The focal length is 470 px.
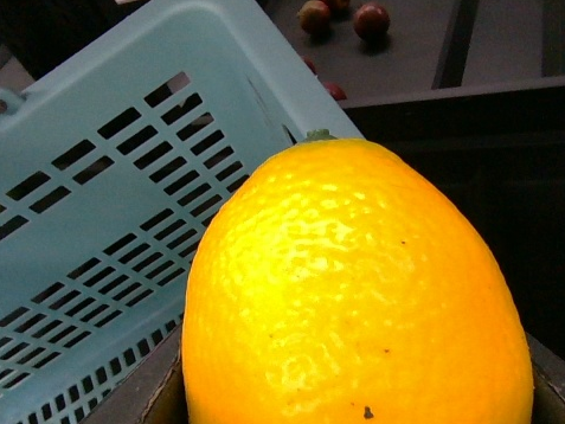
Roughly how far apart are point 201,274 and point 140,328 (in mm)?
325

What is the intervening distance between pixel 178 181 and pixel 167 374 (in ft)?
0.80

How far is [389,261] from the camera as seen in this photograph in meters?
0.07

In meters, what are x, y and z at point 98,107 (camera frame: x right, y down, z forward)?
(-0.093, -0.053, 0.248)

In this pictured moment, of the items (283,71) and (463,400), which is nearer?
(463,400)

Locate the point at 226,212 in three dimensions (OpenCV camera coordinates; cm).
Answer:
(-0.9, 0.0, 8.2)

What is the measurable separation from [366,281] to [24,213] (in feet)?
0.84

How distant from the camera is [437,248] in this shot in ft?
0.23

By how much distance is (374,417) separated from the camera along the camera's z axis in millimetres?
60

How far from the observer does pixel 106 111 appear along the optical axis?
0.25 m

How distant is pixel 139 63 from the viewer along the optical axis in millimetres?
242

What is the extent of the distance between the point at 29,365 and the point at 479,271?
1.238ft

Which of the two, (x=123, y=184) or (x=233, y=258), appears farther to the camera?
(x=123, y=184)

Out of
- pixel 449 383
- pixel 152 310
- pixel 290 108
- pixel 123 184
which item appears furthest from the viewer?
pixel 152 310

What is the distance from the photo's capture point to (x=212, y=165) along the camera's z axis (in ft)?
1.03

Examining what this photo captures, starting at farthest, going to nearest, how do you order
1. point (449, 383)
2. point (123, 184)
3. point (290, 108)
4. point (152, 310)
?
point (152, 310) → point (123, 184) → point (290, 108) → point (449, 383)

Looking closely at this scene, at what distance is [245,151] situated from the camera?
0.30 metres

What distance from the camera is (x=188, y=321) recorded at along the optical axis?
3.11 inches

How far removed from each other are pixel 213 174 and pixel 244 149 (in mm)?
29

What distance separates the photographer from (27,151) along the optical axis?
0.807ft

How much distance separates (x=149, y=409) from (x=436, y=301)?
0.04 metres

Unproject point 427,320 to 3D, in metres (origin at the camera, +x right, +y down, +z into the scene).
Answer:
(0.020, 0.015, 0.064)
